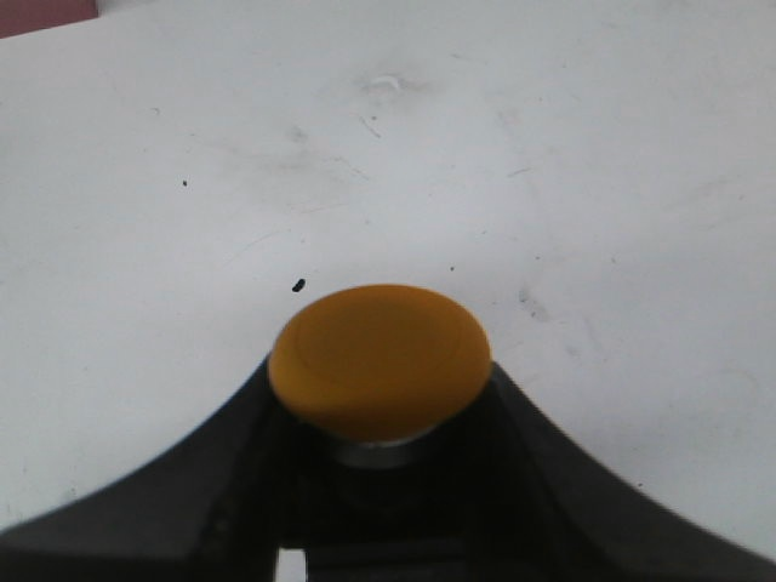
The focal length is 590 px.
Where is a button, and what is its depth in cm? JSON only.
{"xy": [378, 363], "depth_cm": 9.9}
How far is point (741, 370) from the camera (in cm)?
22.9
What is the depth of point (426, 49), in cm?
23.9
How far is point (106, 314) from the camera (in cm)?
22.4
